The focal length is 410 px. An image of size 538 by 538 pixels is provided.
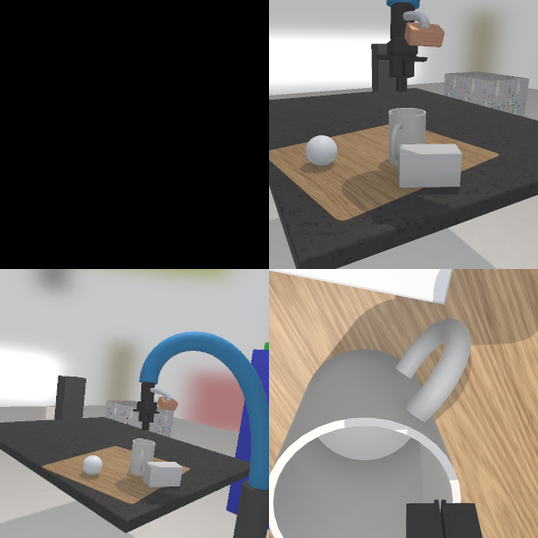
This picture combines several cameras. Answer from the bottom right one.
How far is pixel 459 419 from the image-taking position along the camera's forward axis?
245 millimetres

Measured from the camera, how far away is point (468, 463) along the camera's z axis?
0.256m

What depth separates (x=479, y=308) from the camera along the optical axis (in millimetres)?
222

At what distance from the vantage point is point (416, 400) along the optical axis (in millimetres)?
149

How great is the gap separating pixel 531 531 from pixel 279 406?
0.611 feet

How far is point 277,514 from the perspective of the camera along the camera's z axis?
0.148m

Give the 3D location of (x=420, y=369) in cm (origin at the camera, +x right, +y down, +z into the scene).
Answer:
(1.0, -2.0, 23.2)

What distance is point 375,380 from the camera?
17.3cm

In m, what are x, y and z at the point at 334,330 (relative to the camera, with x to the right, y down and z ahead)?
(-0.038, -0.039, 0.220)

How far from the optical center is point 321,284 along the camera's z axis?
0.211 m

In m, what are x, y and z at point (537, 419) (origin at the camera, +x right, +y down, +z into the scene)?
(0.081, 0.010, 0.249)

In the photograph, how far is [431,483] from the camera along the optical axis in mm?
184

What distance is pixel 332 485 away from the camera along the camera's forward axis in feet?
0.685
